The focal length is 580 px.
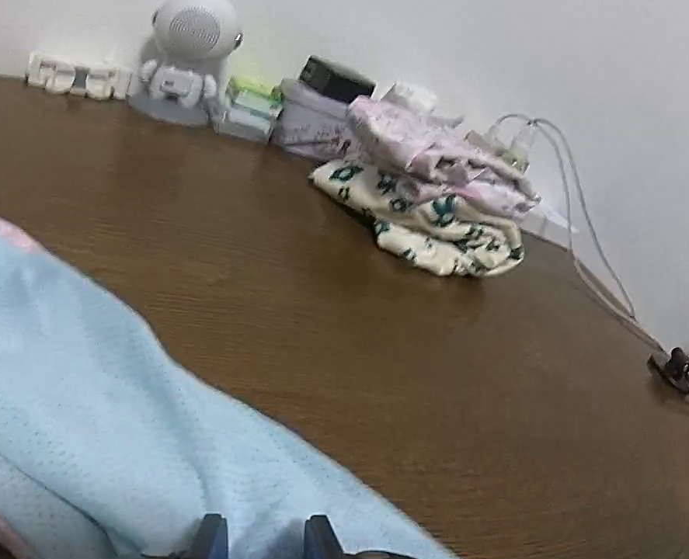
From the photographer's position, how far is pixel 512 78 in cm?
69.1

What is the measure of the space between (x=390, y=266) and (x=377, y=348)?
11.9cm

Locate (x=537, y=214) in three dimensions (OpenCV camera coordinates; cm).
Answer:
(25.6, -9.3, 74.3)

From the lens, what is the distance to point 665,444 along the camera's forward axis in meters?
0.405

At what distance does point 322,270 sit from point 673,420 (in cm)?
35.0

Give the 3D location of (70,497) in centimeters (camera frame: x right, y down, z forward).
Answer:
(-8.1, 6.3, 14.9)

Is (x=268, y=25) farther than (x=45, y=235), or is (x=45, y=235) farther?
(x=268, y=25)

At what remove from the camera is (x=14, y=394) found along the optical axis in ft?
0.549

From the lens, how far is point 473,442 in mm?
288

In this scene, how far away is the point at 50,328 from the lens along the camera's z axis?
199 mm

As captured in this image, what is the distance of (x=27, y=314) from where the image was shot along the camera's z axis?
20.2 centimetres

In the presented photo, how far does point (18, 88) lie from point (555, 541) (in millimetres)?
557

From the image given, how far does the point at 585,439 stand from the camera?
34.6 cm

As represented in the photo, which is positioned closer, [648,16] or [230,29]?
[230,29]

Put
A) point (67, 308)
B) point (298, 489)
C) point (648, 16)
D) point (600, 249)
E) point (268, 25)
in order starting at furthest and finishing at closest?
point (600, 249)
point (648, 16)
point (268, 25)
point (67, 308)
point (298, 489)

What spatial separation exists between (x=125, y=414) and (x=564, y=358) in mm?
363

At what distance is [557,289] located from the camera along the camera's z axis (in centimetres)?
58.9

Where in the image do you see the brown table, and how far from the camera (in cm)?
(424, 360), 33.6 cm
